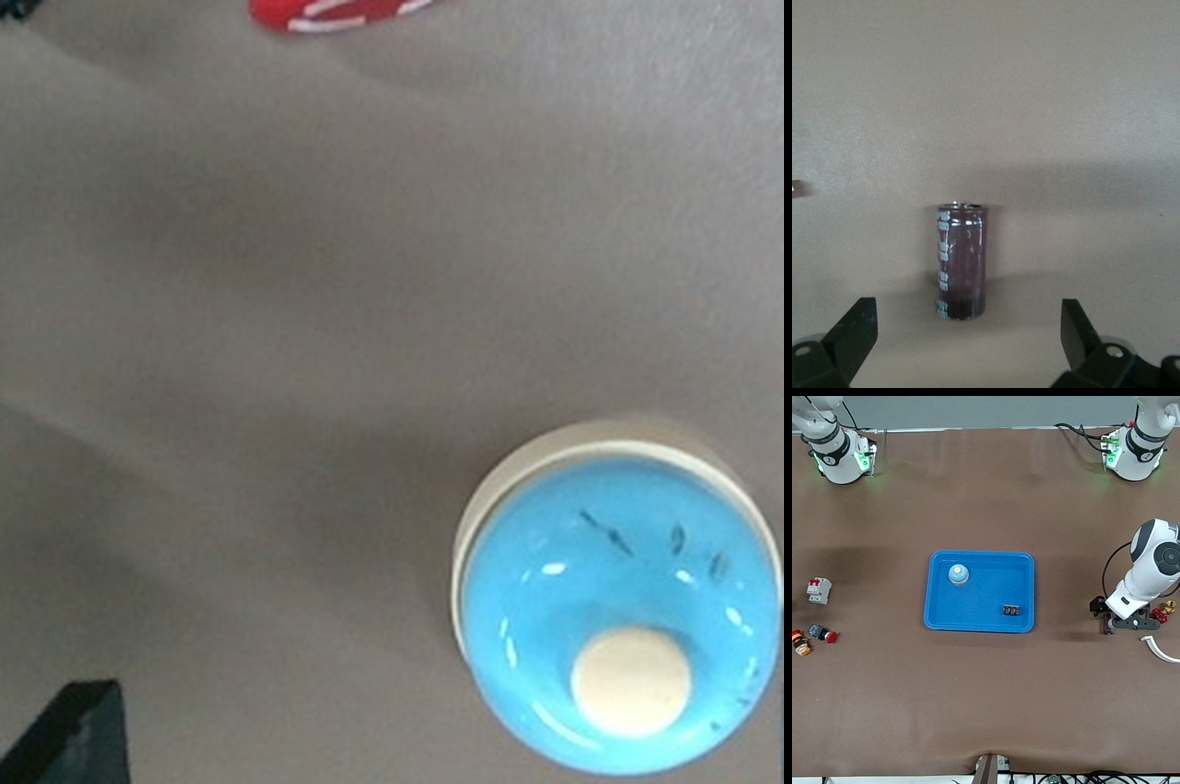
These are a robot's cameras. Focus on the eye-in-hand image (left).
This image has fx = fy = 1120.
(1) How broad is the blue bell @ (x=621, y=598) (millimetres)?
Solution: 59 millimetres.
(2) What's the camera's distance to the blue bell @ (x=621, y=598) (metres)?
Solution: 0.186 metres.
